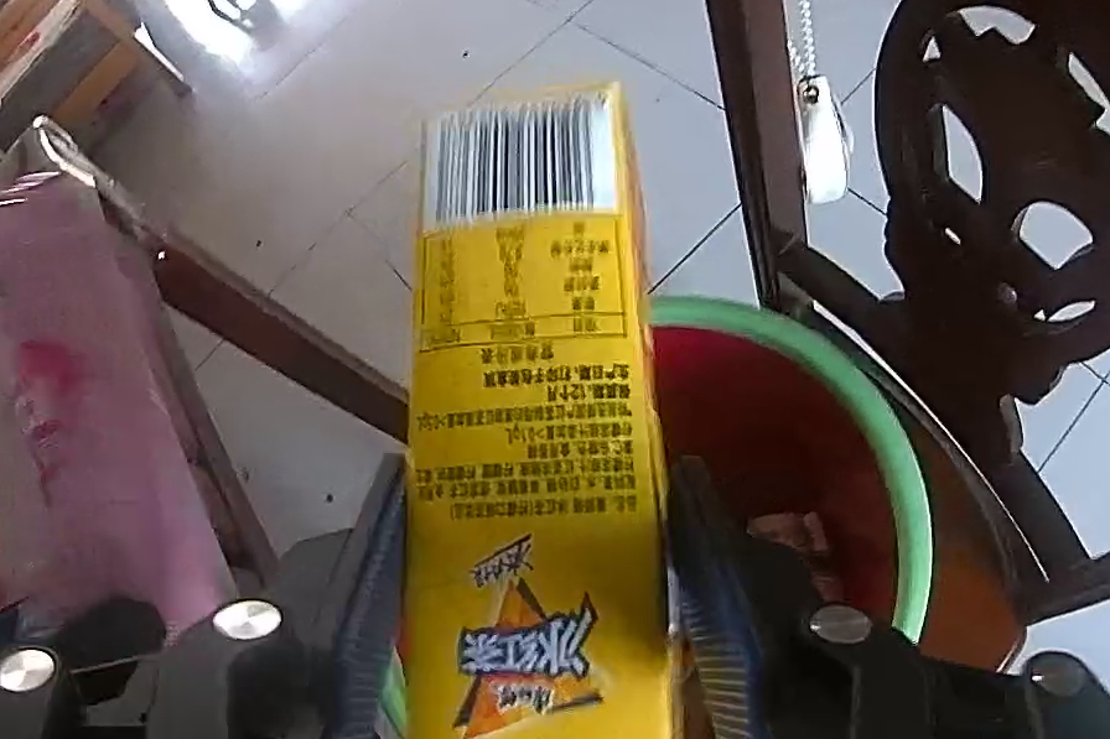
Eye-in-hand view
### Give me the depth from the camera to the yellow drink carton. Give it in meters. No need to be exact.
0.10 m.

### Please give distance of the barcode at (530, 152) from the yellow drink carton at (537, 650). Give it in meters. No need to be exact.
0.07 m.

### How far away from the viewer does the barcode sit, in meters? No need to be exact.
0.12 m.

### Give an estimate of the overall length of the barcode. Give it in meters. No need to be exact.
0.03 m.

